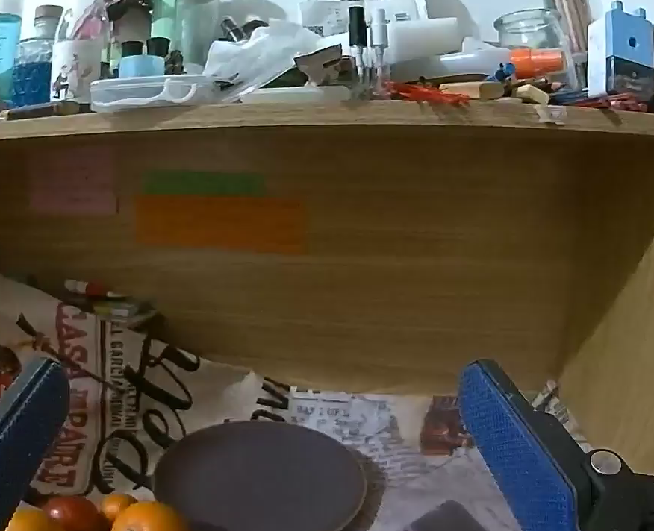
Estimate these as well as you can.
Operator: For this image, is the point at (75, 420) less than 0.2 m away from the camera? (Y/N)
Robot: N.
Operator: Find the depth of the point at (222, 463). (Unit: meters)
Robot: Approx. 0.425 m.
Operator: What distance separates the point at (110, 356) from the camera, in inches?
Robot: Approx. 17.3 in.
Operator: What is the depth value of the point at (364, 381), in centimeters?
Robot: Approx. 54.2 cm.
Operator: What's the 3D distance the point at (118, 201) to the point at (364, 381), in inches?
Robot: Approx. 14.6 in.
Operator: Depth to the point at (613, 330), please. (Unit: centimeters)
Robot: Approx. 38.1 cm.
